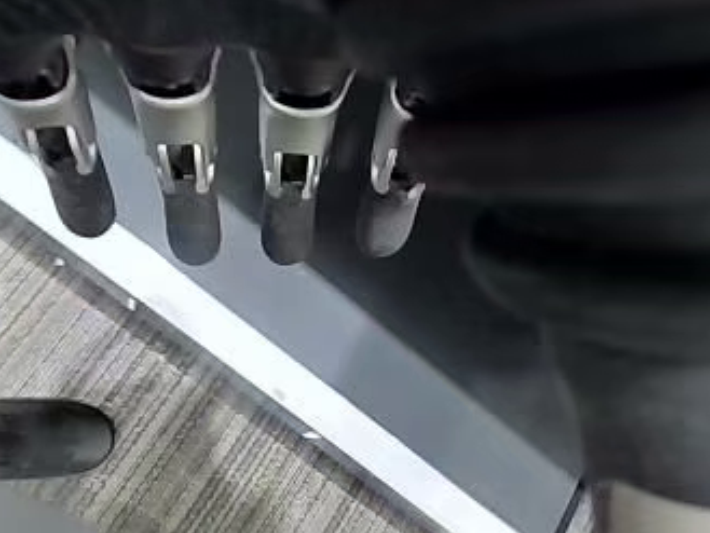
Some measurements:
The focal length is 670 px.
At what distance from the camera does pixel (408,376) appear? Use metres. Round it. ~0.50 metres
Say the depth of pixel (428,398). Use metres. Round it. ~0.50 metres
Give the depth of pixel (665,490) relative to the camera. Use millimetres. ~72 millimetres
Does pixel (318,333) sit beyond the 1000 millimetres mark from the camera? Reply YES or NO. NO
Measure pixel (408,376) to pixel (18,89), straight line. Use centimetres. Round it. ~41 centimetres
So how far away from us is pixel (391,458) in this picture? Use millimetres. ~488 millimetres
